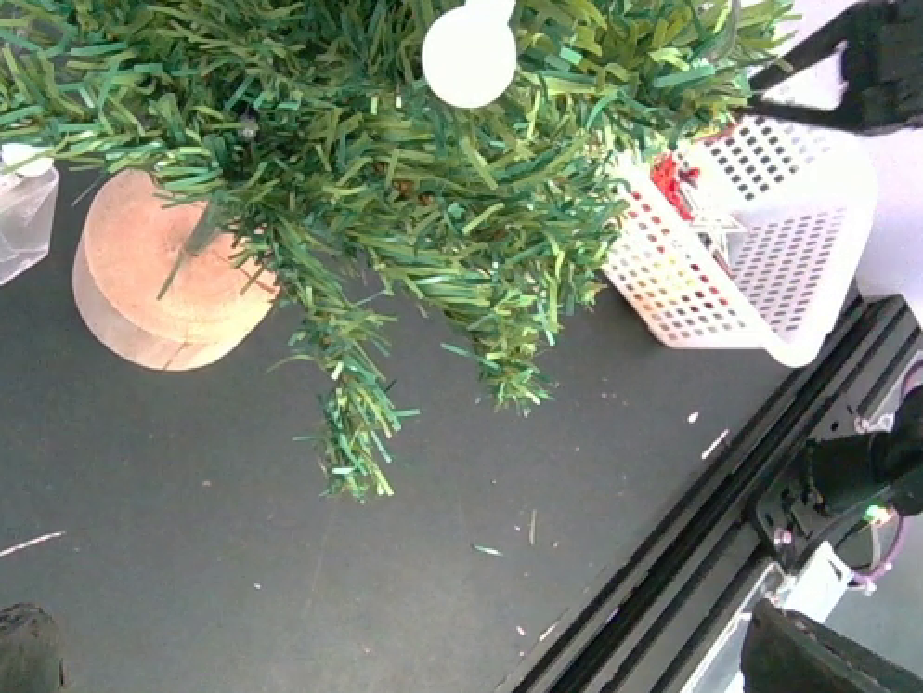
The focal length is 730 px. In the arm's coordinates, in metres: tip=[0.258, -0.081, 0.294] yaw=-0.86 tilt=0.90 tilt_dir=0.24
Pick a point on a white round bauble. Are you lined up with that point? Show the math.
White round bauble: pixel (470, 56)
Spot straight below the gripper: (102, 636)
Gap right in the image ≈ 0.005 m
Gap up in the image ≈ 0.090 m
Image right, in the arm's axes = (cos(yaw), sin(yaw)) = (cos(-0.86), sin(-0.86)) = (0.652, -0.758)
Image up, in the arm's axes = (-sin(yaw), cos(yaw)) = (0.758, 0.652)
Move = gap right · image right + gap up · image up = 0.005 · (0.652, -0.758) + 0.090 · (0.758, 0.652) = (0.071, 0.055) m
Goal = tip + move = (0.258, -0.081) + (0.071, 0.055) = (0.329, -0.026) m
Distance to move = √(0.071² + 0.055²) = 0.090 m
Lined up (within 0.02 m)? 0.090 ≥ 0.02, so no
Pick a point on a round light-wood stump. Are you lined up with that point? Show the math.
Round light-wood stump: pixel (168, 303)
Spot straight below the gripper: (102, 636)
Gap right in the image ≈ 0.003 m
Gap up in the image ≈ 0.146 m
Image right, in the arm's axes = (cos(yaw), sin(yaw)) = (cos(-0.86), sin(-0.86)) = (0.652, -0.758)
Image up, in the arm's axes = (-sin(yaw), cos(yaw)) = (0.758, 0.652)
Move = gap right · image right + gap up · image up = 0.003 · (0.652, -0.758) + 0.146 · (0.758, 0.652) = (0.113, 0.093) m
Goal = tip + move = (0.258, -0.081) + (0.113, 0.093) = (0.371, 0.012) m
Distance to move = √(0.113² + 0.093²) = 0.146 m
Lined up (within 0.02 m)? 0.146 ≥ 0.02, so no
